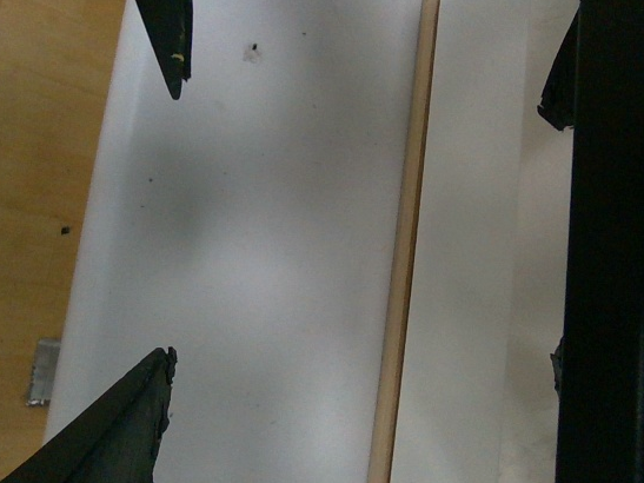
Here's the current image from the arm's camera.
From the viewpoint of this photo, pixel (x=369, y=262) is 26.2 cm away.
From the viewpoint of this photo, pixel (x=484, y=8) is 25.1 cm away.
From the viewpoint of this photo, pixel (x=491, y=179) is 22.6 cm away.
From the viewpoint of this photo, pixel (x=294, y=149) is 23.7 cm away.
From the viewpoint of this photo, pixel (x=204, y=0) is 21.2 cm away.
